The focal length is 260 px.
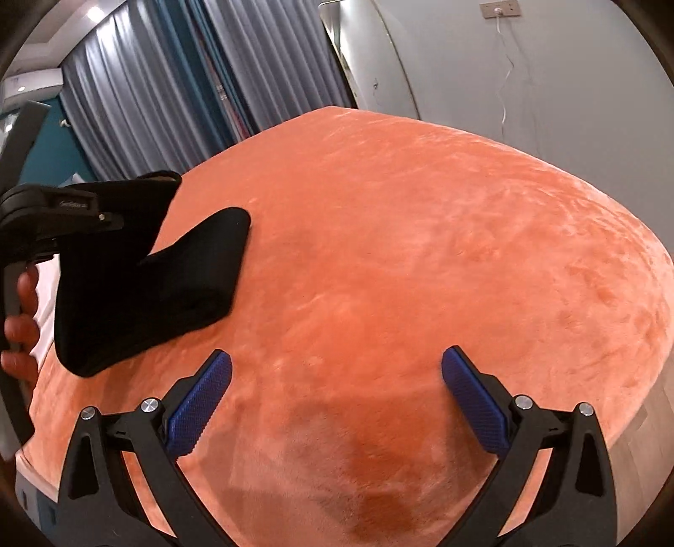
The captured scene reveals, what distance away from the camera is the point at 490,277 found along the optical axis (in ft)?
0.451

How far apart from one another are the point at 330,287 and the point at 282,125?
4.838 ft

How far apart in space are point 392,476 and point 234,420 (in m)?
0.095

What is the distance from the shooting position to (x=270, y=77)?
148.5 cm

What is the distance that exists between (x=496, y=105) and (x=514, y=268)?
4.601 ft

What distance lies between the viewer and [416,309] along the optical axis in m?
0.144

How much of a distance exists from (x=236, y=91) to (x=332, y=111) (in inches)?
40.55

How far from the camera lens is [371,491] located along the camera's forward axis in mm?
80

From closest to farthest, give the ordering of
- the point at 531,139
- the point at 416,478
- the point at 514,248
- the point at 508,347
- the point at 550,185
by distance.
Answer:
1. the point at 416,478
2. the point at 508,347
3. the point at 514,248
4. the point at 550,185
5. the point at 531,139

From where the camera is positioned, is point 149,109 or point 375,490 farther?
point 149,109

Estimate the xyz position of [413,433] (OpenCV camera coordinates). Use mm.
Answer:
(33, 70, 94)

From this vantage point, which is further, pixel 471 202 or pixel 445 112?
pixel 445 112

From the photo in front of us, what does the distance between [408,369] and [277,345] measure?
0.283 ft

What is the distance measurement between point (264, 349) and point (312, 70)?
2.097 m

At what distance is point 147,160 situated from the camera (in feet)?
5.325

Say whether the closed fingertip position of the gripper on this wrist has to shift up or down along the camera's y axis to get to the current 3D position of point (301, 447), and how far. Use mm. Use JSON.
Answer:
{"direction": "down", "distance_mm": 48}

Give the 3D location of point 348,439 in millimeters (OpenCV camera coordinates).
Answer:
(6, 76, 101)

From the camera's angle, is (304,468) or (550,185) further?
(550,185)

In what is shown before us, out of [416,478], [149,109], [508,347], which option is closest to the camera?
[416,478]

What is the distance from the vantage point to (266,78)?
4.879 feet

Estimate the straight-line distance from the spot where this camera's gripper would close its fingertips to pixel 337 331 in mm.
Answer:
26

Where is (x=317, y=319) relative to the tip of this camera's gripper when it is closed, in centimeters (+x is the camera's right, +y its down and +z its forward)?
(-1.3, -0.6, 3.9)

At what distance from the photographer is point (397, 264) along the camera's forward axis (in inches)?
7.07

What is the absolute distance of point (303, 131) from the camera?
0.848 meters

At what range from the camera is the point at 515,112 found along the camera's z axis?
848 millimetres

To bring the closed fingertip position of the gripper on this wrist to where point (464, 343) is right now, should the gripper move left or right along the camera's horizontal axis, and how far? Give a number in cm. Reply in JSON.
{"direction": "right", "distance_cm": 6.3}

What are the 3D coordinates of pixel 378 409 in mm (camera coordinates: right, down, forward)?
(20, 64, 108)
